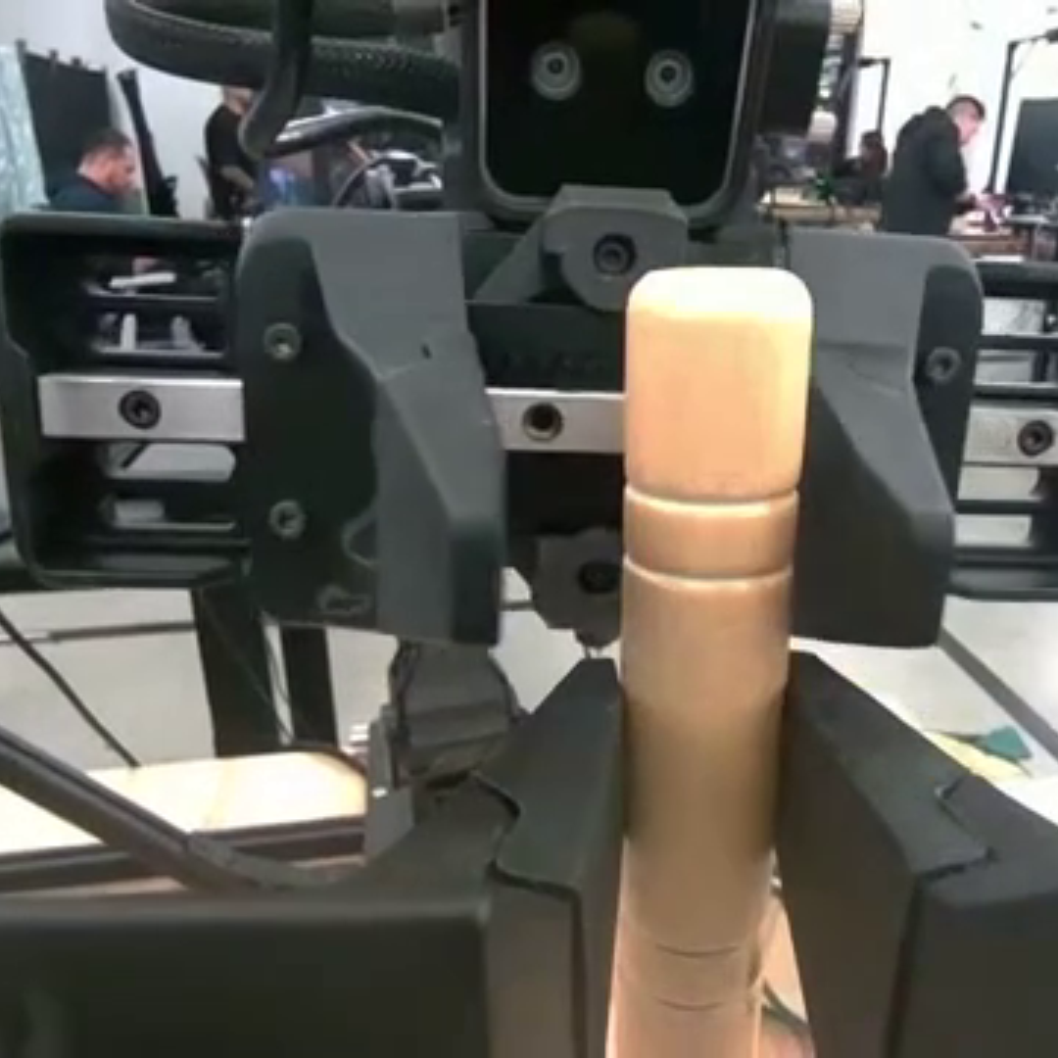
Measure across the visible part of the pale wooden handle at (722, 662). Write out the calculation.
Physical span ≈ 1.5 cm
Edges: (624, 661), (785, 664)
Apparent span = √((785 − 624)² + (664 − 661)²) = 161 px
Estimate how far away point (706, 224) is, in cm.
16.6
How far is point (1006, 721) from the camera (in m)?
2.382
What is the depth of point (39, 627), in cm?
275.5
